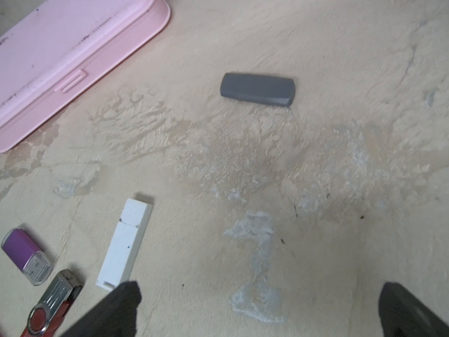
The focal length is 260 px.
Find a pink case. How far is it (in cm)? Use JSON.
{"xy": [108, 10], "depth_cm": 21.0}
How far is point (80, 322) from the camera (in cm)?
7.3
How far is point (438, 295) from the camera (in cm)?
13.1
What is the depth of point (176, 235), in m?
0.17
